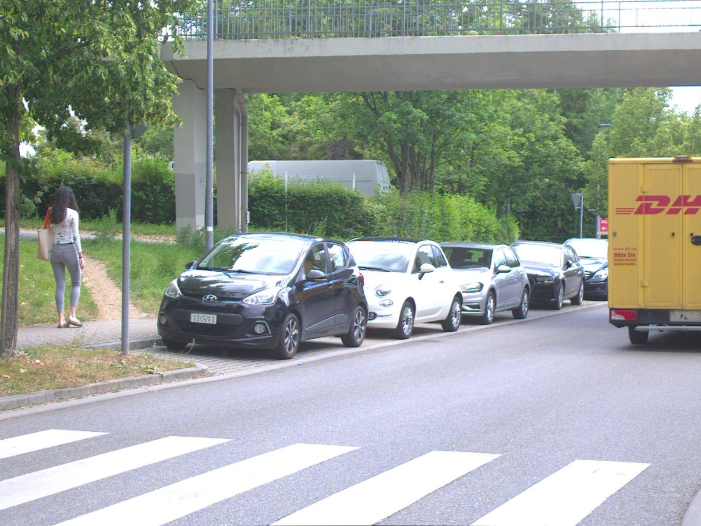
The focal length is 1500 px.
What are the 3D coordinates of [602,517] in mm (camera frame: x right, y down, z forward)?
(1339, 1344, 7994)

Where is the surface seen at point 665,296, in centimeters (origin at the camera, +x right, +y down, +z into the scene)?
(431, 46, 2053)

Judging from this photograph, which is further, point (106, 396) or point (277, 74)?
point (277, 74)

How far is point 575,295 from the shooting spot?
33.6 metres

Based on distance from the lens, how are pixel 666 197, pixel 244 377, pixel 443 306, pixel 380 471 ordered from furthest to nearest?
pixel 443 306, pixel 666 197, pixel 244 377, pixel 380 471

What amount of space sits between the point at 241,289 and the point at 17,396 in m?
5.76

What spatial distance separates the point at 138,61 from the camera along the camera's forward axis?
1352 centimetres

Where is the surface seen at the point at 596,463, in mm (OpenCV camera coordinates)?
(1626, 1311, 9911)

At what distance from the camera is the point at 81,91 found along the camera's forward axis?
14440 mm

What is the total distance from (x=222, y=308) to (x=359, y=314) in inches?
92.7

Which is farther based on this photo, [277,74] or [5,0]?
[277,74]

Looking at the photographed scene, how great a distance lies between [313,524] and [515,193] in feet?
182

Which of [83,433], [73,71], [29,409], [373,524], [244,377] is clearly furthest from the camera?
[244,377]

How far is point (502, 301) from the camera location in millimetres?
26951

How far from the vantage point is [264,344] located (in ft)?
57.5

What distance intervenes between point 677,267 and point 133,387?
30.2 feet

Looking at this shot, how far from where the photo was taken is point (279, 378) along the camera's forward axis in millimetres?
16146

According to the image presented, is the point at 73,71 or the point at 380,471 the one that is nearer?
the point at 380,471

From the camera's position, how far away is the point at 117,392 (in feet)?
45.1

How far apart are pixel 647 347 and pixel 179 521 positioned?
15.1 meters

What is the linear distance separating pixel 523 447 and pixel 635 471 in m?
1.36

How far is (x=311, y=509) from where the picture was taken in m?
8.10

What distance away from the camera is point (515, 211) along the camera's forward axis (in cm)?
6254
